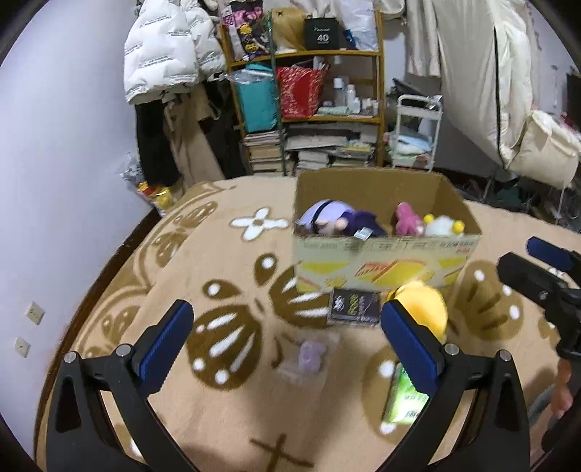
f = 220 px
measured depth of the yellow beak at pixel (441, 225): 23.1 cm
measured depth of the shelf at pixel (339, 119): 90.5 cm
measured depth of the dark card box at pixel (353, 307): 25.5 cm
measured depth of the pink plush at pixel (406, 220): 31.6 cm
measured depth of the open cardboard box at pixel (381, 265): 24.5 cm
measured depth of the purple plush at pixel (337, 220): 22.3 cm
